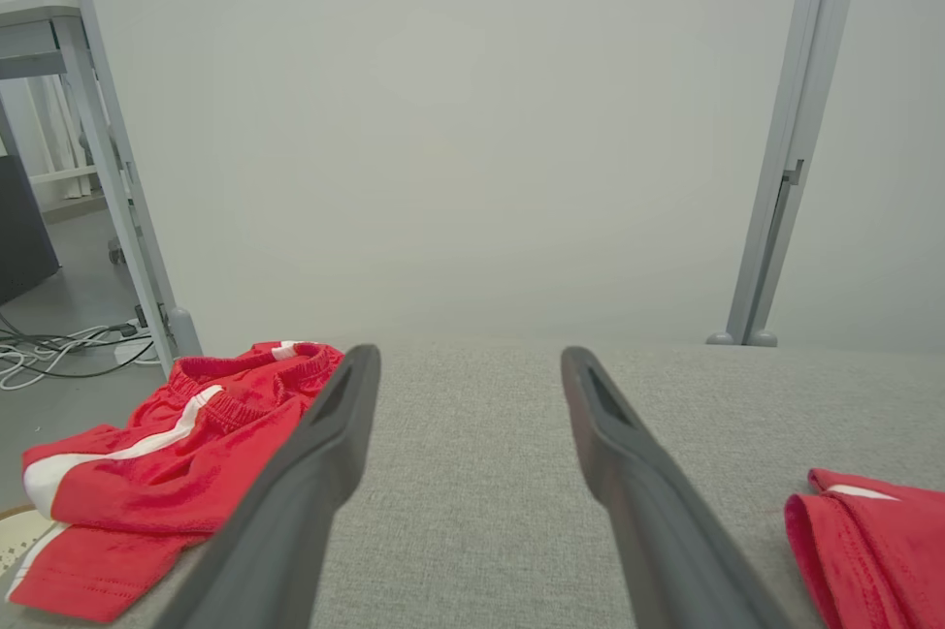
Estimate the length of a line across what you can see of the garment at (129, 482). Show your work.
Physical size ≈ 24.8 cm
Opposite edges: (11, 585), (293, 342)
Apparent size = √((293 - 11)² + (585 - 342)²) = 372 px
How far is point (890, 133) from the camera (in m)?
0.598
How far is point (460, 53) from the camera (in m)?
0.630
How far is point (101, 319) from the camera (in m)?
1.465
